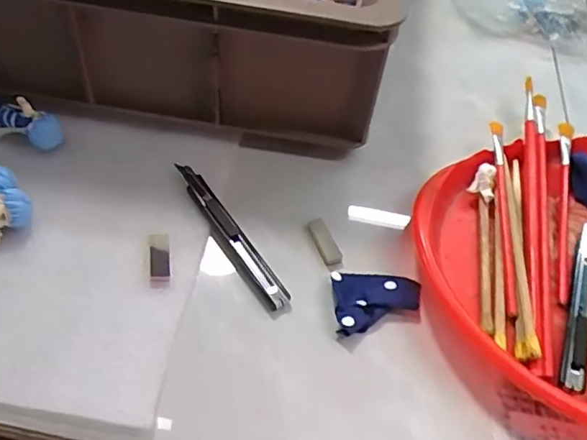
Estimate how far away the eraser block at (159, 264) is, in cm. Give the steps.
Edges: (158, 234), (160, 288)
Real size across the view ≈ 3.7 cm
Apparent size = √((160 - 158)² + (288 - 234)²) = 54 px
Focal length ≈ 550 px
Distance from the camera = focal length × real size / apparent size = 550 × 3.7 / 54 = 37.7 cm
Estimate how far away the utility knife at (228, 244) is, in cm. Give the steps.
Edges: (174, 164), (284, 309)
Real size across the view ≈ 13.0 cm
Apparent size = √((284 - 174)² + (309 - 164)²) = 182 px
Distance from the camera = focal length × real size / apparent size = 550 × 13.0 / 182 = 39.3 cm
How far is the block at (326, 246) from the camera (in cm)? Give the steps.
Edges: (313, 219), (336, 265)
Real size across the view ≈ 3.7 cm
Apparent size = √((336 - 313)² + (265 - 219)²) = 51 px
Distance from the camera = focal length × real size / apparent size = 550 × 3.7 / 51 = 39.9 cm
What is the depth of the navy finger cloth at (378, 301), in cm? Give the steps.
Edges: (333, 301), (419, 301)
Real size across the view ≈ 5.8 cm
Apparent size = 419 - 333 = 86 px
Distance from the camera = focal length × real size / apparent size = 550 × 5.8 / 86 = 37.1 cm
